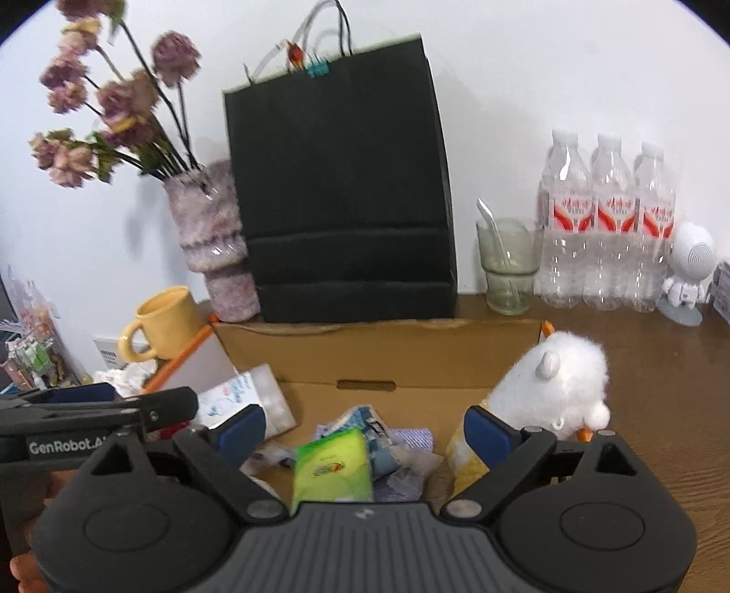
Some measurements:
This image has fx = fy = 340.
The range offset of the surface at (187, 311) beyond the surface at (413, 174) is 0.131 m.
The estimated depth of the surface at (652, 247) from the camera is 0.312 m.
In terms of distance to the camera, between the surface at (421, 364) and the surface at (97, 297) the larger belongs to the surface at (97, 297).
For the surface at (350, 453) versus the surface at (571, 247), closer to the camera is the surface at (350, 453).
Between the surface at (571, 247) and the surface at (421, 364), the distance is 0.248 m.
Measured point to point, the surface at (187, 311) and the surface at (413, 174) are 0.356 m apart.
